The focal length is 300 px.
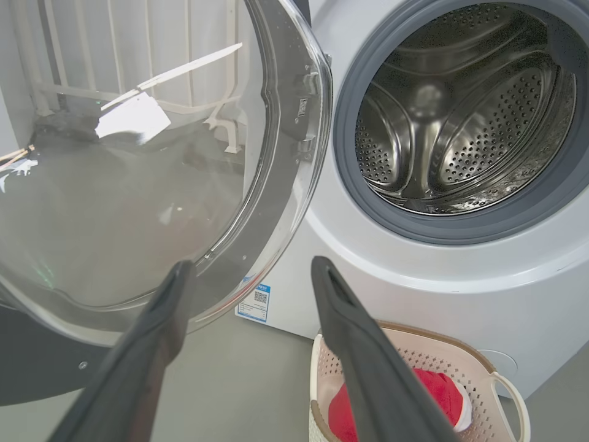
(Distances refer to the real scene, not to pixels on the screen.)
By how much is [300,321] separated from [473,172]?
47.9 centimetres

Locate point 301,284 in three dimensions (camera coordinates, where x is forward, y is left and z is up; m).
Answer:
(0.542, -0.010, -0.113)

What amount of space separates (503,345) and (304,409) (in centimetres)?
33.4

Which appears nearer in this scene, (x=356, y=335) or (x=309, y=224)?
(x=356, y=335)

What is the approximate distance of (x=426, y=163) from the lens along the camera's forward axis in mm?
722

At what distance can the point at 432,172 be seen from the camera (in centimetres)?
72.0

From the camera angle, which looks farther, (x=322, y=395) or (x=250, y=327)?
(x=250, y=327)

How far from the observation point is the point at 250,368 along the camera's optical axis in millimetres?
533

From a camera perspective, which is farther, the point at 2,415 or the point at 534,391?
the point at 534,391

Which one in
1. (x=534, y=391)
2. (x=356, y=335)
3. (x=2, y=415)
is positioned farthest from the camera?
(x=534, y=391)

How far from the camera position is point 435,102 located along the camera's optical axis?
2.156 ft

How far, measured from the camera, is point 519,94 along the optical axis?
0.600 meters

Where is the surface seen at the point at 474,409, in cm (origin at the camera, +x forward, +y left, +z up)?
(47.3, -26.5, -28.0)

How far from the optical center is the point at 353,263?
1.618 ft

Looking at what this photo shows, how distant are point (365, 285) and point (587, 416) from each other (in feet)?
1.577

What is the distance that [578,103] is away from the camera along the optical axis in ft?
1.161

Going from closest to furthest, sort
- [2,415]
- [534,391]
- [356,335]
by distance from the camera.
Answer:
[356,335] → [2,415] → [534,391]

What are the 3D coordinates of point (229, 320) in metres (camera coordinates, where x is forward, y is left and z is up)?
(0.610, 0.135, -0.204)

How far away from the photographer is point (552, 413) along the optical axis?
562mm

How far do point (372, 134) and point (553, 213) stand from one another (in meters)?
0.393

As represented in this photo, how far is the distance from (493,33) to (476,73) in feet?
0.233

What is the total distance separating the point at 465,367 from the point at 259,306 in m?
0.356

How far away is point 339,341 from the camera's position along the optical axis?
0.266 feet
